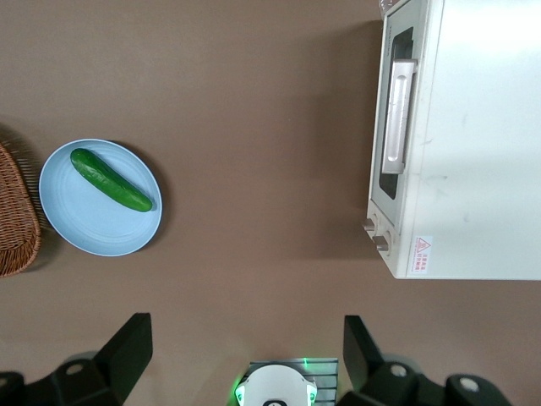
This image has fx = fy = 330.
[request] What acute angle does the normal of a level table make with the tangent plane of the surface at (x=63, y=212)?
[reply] ~72°
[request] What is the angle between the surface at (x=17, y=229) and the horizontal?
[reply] ~4°
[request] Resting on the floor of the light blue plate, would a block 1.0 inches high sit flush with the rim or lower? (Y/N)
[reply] N
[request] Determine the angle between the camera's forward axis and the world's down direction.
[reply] ~18°
